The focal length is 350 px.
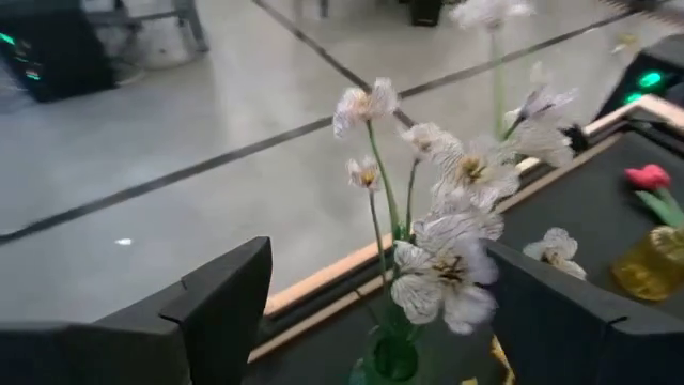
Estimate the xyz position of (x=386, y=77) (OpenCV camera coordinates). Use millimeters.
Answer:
(307, -863, 2531)

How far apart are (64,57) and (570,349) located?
9.527 feet

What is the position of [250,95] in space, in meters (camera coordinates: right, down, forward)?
(-0.638, -0.679, 2.352)

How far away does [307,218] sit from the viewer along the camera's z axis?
1.647 metres

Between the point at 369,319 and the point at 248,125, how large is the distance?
1921mm

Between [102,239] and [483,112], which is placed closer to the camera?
[102,239]

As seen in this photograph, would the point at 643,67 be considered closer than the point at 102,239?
No

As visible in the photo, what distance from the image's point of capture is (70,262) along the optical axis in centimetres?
148.0

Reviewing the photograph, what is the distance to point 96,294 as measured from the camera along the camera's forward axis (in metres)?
1.383

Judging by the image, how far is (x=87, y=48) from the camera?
2.188m

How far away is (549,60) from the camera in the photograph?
2.738 metres

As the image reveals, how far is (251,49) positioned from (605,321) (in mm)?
3094

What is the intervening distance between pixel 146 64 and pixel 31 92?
731mm

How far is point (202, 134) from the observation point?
2069mm

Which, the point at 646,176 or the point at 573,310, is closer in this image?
the point at 573,310

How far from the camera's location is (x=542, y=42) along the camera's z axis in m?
2.950

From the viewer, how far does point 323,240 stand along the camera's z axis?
156.7 cm

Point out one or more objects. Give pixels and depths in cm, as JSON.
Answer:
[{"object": "green vase", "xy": [394, 358], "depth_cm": 26.8}, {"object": "yellow vase", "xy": [654, 263], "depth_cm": 40.2}]
